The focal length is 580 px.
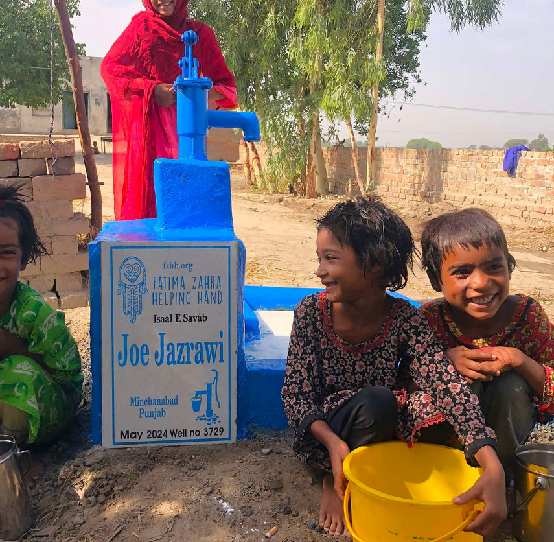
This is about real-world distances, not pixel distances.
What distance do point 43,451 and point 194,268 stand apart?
0.94 metres

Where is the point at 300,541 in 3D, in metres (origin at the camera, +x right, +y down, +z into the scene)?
(0.07, 0.80, 1.78)

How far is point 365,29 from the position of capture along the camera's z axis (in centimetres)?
1154

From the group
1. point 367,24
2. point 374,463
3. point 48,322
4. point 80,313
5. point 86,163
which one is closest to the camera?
point 374,463

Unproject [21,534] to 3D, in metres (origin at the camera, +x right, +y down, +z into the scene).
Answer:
(-0.79, 0.82, 1.81)

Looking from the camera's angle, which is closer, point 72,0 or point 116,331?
point 116,331

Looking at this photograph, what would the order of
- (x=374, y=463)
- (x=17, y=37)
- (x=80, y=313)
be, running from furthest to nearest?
(x=17, y=37), (x=80, y=313), (x=374, y=463)

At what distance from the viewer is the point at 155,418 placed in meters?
2.18

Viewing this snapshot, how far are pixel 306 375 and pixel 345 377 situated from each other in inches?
5.7

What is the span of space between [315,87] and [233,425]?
11607 millimetres

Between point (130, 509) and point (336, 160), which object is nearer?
point (130, 509)

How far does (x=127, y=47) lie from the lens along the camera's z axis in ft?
10.2

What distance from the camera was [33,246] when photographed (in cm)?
220

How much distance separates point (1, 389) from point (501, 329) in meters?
1.68

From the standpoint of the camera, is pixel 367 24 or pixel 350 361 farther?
pixel 367 24

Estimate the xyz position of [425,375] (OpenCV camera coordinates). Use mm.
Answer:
(457, 322, 1838)

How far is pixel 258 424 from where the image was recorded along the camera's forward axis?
95.6 inches

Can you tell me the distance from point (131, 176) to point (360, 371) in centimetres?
182

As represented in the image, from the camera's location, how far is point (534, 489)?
68.5 inches

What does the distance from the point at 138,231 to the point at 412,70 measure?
51.1 feet

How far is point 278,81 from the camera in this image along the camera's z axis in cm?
1325

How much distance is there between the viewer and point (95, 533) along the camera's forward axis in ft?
5.81

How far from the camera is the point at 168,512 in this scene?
1.85m
